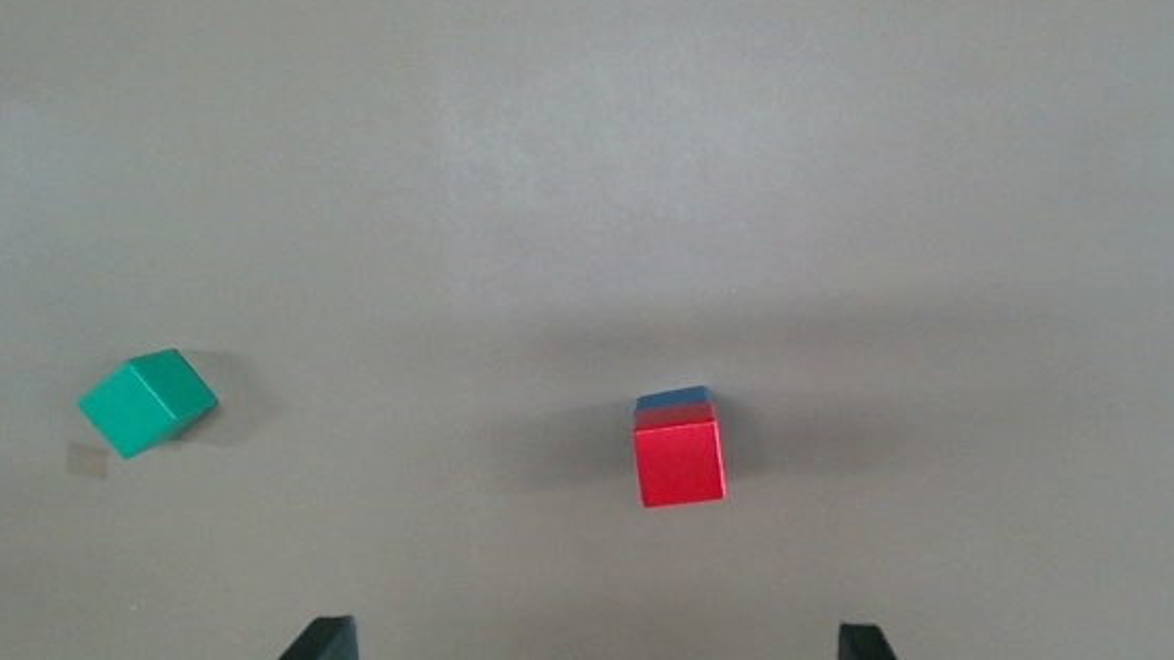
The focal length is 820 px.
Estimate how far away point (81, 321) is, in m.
0.57
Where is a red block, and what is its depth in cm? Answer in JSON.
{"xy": [677, 458], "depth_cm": 47.7}
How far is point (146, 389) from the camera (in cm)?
52.8
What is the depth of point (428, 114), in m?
0.54
